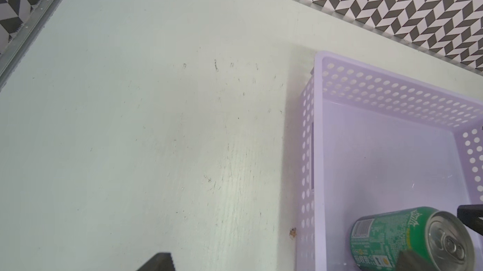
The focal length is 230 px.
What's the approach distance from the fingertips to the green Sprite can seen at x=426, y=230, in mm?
80 millimetres
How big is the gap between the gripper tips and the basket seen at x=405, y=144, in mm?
366 millimetres
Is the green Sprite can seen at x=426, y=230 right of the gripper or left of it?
right
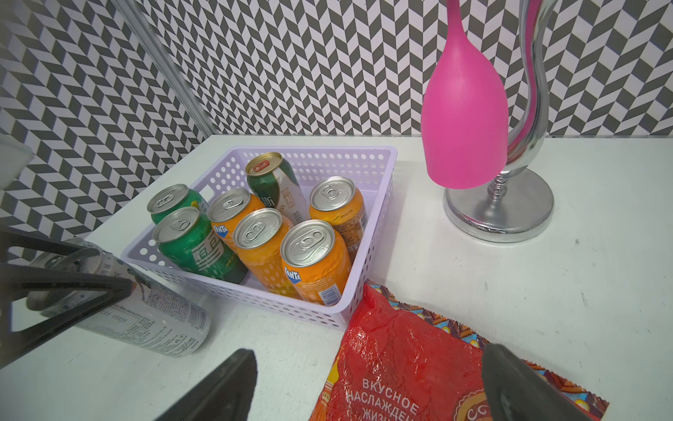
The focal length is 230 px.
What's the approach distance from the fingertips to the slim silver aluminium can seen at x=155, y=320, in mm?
106 millimetres
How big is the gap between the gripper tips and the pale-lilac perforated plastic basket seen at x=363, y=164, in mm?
318 millimetres
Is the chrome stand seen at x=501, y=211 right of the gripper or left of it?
right
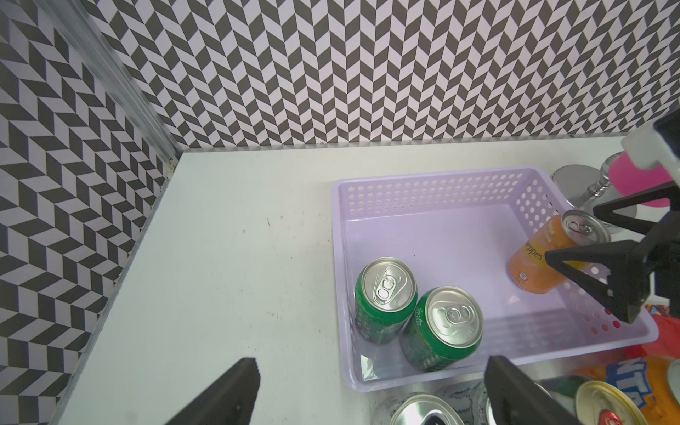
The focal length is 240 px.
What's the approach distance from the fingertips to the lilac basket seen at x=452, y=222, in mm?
314 millimetres
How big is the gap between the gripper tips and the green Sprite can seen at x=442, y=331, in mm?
147 millimetres
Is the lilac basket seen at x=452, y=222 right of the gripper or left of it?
right
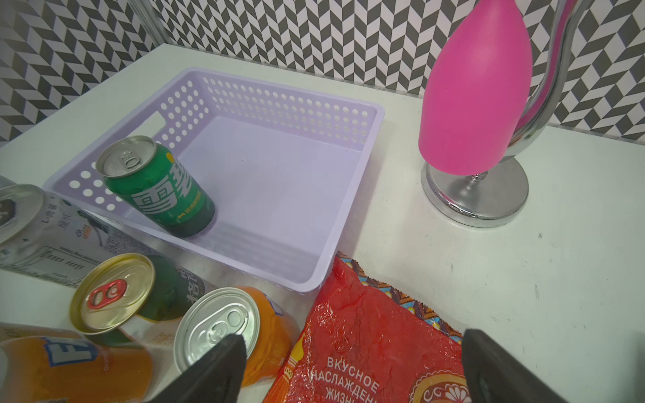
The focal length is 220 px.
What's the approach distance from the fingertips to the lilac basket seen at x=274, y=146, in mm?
320 millimetres
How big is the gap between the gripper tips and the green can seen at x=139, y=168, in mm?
248 millimetres
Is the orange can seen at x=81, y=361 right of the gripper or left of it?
left
